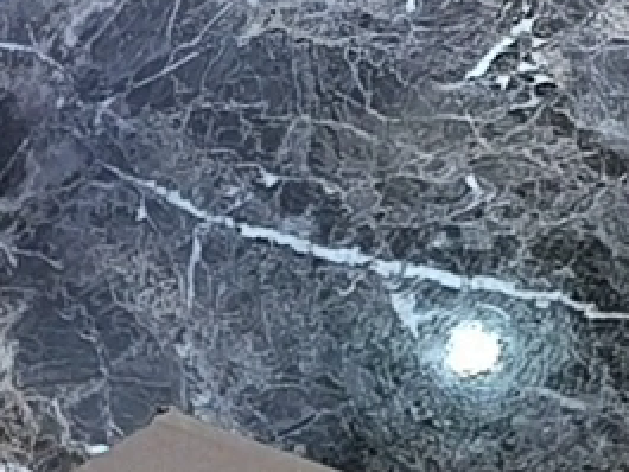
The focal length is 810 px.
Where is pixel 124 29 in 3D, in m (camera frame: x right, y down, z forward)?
(-0.115, -0.122, 0.469)

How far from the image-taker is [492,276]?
0.286 meters

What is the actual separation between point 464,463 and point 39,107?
342 mm

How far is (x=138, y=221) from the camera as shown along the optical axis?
1.266 ft

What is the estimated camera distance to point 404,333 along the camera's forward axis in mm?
293

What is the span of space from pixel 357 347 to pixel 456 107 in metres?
0.107

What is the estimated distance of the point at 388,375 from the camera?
28.8 cm

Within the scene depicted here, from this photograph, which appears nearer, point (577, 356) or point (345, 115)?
point (577, 356)

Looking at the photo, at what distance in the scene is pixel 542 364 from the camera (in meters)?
0.263

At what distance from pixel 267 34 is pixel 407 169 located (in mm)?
126

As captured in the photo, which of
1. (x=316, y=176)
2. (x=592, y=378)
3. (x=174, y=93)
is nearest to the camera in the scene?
(x=592, y=378)

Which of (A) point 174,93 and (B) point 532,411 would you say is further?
(A) point 174,93

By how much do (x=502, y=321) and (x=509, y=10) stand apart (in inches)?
5.70

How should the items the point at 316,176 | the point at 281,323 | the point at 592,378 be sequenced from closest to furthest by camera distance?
the point at 592,378
the point at 281,323
the point at 316,176

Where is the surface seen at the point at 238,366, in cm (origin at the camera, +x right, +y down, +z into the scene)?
(-3.1, 5.1, 32.0)

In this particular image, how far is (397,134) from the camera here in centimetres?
33.6

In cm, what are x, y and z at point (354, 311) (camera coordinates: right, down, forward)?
(1.5, 2.9, 30.6)

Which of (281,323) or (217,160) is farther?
(217,160)

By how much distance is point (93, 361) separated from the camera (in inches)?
14.18

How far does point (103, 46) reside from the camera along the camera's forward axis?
0.473 meters

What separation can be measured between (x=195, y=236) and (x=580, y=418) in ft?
0.622

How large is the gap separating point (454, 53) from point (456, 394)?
0.151 meters

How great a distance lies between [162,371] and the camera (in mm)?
338
